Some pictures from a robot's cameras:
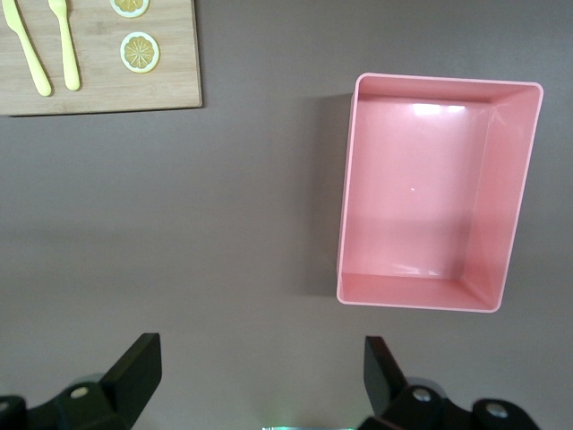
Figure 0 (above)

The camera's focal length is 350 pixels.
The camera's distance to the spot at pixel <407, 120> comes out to 0.540 metres.
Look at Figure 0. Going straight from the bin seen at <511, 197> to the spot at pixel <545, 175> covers 0.122 metres.
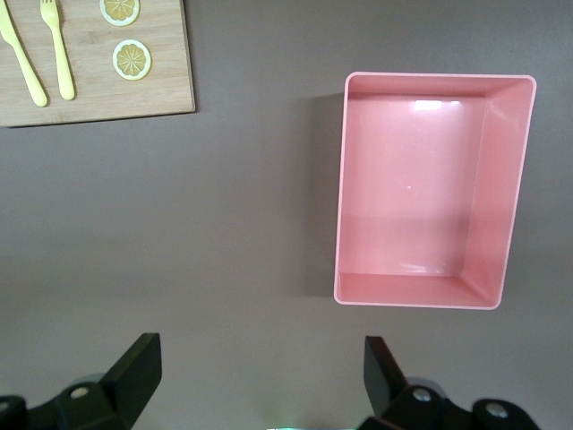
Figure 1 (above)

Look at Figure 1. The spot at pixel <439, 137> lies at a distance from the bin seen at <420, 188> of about 0.084 metres.
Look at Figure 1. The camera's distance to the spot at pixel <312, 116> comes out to 0.544 metres.
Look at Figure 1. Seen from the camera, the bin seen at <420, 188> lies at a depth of 0.557 metres.
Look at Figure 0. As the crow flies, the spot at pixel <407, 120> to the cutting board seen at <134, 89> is 0.430 metres.
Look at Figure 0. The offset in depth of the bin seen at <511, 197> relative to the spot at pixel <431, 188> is -0.076 metres.
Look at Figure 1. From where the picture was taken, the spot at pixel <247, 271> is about 0.603 metres away.
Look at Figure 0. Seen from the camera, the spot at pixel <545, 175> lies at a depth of 0.549 metres.
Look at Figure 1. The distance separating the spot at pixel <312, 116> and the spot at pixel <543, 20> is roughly 0.357 metres.
